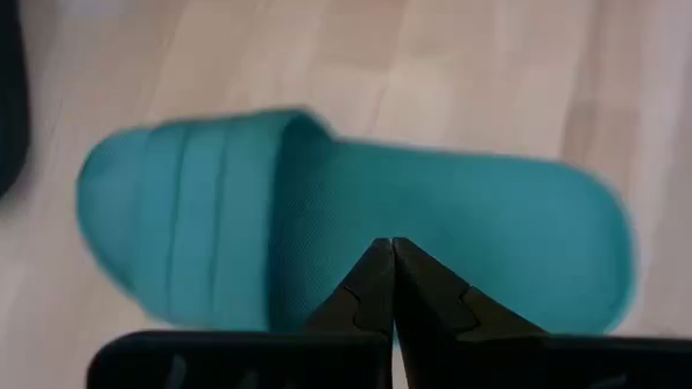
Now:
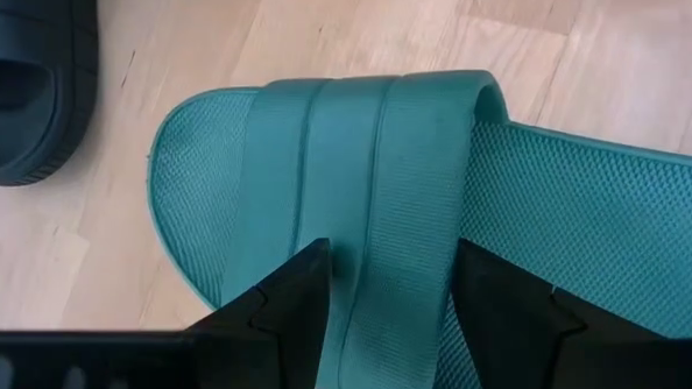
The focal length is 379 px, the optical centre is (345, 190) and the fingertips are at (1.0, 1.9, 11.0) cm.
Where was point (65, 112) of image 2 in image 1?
[1, 154]
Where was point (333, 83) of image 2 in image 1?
[199, 123]
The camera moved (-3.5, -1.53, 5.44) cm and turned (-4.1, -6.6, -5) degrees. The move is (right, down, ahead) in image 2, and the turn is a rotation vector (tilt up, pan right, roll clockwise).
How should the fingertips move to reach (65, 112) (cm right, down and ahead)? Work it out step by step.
Match in image 1: (1, 154)
Lens distortion: small, but the point shifts too little to triangulate reliably
Depth by eye: about 18.8 cm
Right of the camera: about -14.1 cm
Down from the camera: about -3.9 cm
Offset = (right, down, depth) - fingertips = (-14.1, -3.9, 18.8) - (1.0, 1.9, 11.0) = (-15.1, -5.8, 7.8) cm
Between the fingers? no
